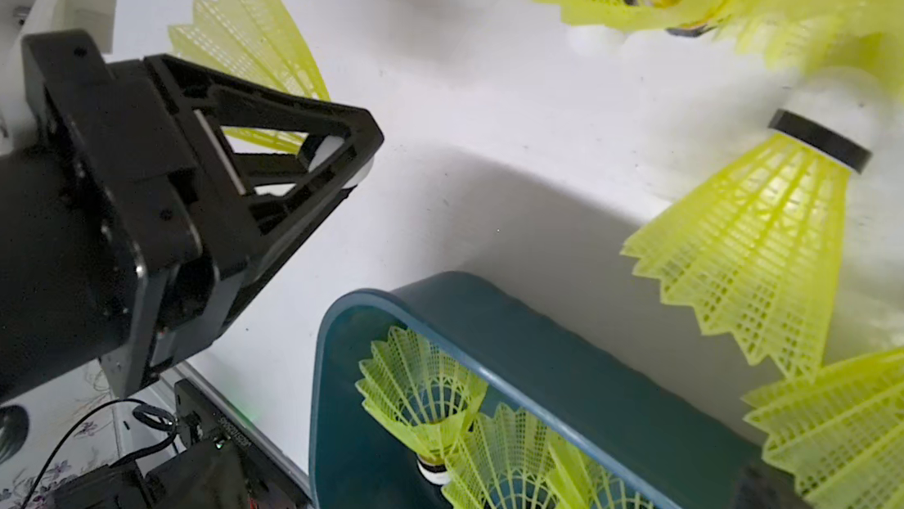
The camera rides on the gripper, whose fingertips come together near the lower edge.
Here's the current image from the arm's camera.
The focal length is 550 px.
gripper to the yellow-green shuttlecock at pixel (x=420, y=393): go left or go right?
From what I can see, left.

Quick check: fingertips to the yellow-green shuttlecock at pixel (x=420, y=393), along the approach axis, how far? Roughly is fine.
14 cm from the fingertips.

